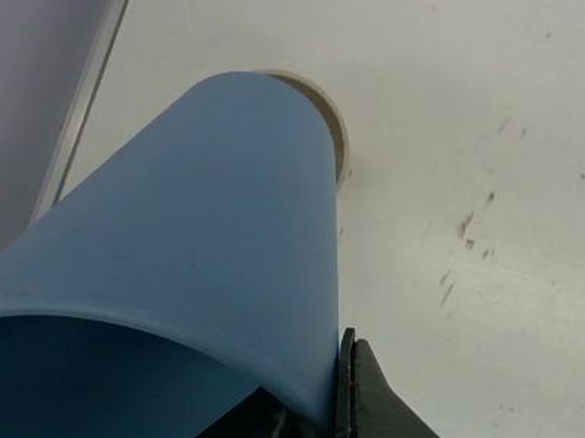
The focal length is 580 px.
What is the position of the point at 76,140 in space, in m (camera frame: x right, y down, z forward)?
(-0.164, -0.059, 0.470)

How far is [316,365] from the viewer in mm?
107

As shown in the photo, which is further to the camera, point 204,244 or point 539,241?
point 539,241

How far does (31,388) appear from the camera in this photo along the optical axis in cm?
13.6

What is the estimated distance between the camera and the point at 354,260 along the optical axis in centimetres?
43.2

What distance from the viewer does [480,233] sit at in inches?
16.55

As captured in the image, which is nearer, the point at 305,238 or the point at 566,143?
the point at 305,238

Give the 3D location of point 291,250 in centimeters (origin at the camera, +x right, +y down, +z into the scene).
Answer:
(0.0, 0.7, 12.5)

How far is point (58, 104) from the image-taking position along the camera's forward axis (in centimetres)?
48.0

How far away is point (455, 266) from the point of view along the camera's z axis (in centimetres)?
42.2

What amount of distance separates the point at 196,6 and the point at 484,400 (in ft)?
1.208

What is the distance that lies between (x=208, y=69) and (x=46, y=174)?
0.151 metres

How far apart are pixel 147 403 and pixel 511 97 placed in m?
0.367

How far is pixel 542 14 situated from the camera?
16.73 inches

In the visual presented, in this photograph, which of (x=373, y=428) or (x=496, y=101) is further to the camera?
(x=496, y=101)

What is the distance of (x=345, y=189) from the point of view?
1.431ft

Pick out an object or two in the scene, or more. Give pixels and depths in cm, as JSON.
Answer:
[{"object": "blue cup", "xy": [172, 248], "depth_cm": 10.8}]

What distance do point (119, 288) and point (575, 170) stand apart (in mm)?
400
